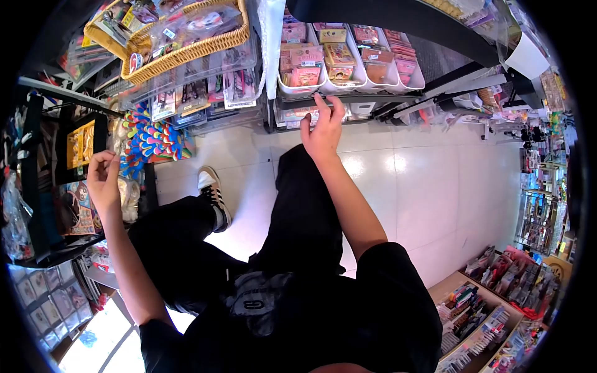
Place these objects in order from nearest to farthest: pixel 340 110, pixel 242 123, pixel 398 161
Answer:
pixel 340 110 < pixel 242 123 < pixel 398 161

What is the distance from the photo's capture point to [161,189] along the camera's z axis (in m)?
0.776

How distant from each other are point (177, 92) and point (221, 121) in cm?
38.8

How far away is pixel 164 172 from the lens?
76.5cm

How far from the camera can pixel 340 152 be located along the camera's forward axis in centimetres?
88.3

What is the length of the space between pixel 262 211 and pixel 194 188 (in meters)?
0.327

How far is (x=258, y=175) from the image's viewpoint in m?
0.812

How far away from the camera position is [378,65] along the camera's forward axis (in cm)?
36.2

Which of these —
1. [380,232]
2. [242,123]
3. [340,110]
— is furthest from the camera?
[242,123]

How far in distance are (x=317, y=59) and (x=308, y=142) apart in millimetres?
183

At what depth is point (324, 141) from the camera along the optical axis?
403 millimetres

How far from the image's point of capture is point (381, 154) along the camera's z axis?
872mm

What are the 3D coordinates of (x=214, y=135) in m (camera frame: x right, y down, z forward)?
(-0.333, -0.235, 0.770)

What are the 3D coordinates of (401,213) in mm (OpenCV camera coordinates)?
(605, 135, 913)

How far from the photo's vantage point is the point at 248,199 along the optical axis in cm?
81.7

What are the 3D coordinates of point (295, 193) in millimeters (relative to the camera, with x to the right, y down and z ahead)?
(14, 12, 513)

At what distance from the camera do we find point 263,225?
2.721 feet

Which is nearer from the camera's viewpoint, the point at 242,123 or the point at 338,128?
the point at 338,128

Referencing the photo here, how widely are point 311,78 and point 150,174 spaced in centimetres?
76.8

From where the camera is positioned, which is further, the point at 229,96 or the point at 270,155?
the point at 270,155

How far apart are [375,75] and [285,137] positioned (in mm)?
484

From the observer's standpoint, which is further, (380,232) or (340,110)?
(380,232)

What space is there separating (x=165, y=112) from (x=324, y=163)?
39.5 centimetres
